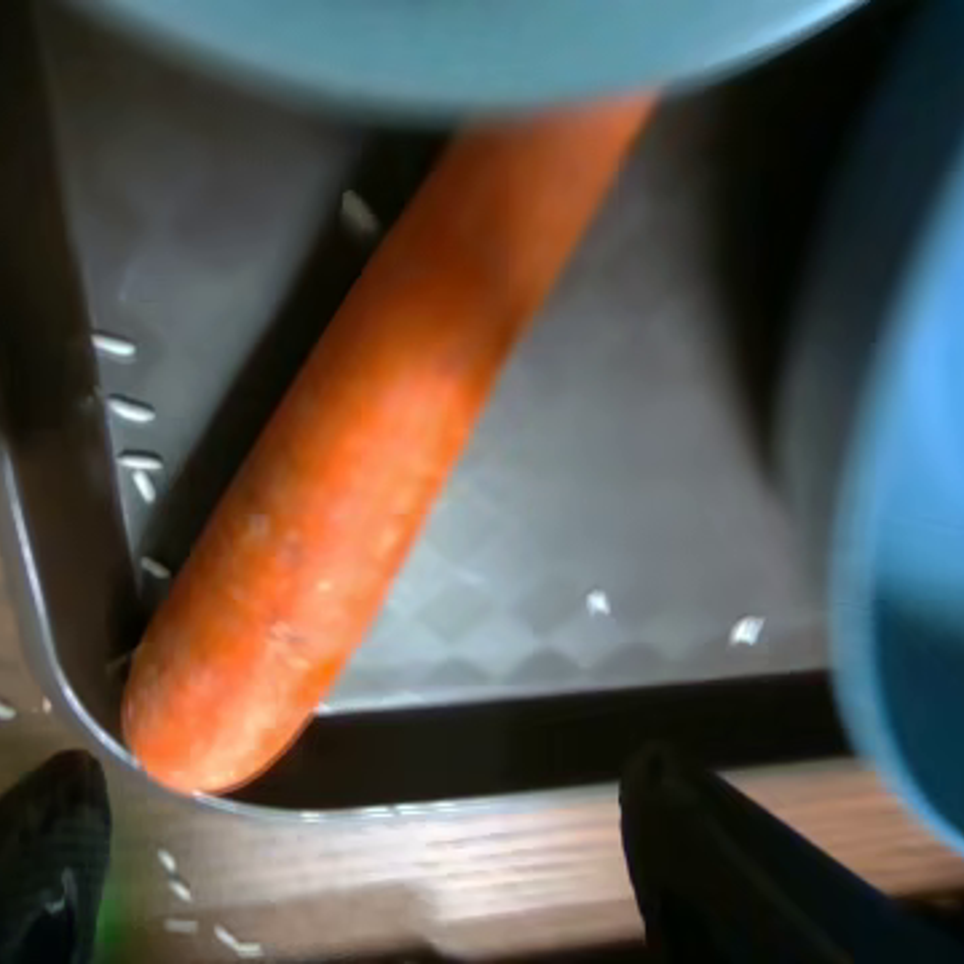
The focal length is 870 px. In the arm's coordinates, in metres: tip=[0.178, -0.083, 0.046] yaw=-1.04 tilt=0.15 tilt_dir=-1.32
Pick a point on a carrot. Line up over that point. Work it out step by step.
Carrot: at (274, 601)
Going straight down, the gripper lands at: (330, 616)
Error right in the image ≈ -0.007 m
Error up in the image ≈ 0.003 m
Image right, in the arm's axes = (cos(yaw), sin(yaw)) = (cos(-1.04), sin(-1.04)) = (0.506, -0.862)
Image up, in the arm's axes = (-sin(yaw), cos(yaw)) = (0.862, 0.506)
Move = error right · image right + error up · image up = -0.007 · (0.506, -0.862) + 0.003 · (0.862, 0.506) = (-0.001, 0.008) m
Goal = tip + move = (0.178, -0.083) + (-0.001, 0.008) = (0.177, -0.075) m
Distance to move = √((-0.001)² + 0.008²) = 0.008 m
Already lined up (within 0.02 m)? 0.008 < 0.02, so yes
